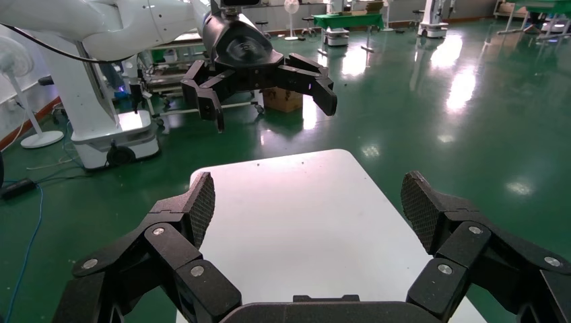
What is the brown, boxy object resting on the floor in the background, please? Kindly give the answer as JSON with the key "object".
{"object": "cardboard box"}
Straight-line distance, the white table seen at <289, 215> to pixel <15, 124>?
about 10.7ft
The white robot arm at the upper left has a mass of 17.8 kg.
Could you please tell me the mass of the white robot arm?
17.8 kg
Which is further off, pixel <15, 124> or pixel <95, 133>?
pixel <15, 124>
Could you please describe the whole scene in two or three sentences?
A white tabletop with rounded corners stands in a large indoor space with a shiny green floor, and the black fingers of a gripper frame the bottom of the view. A white robot arm with another black gripper reaches in from the upper left. More equipment, fans and green-topped tables can be seen in the background.
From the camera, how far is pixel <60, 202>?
about 6.1ft
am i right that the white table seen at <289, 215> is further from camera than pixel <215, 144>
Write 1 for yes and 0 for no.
0
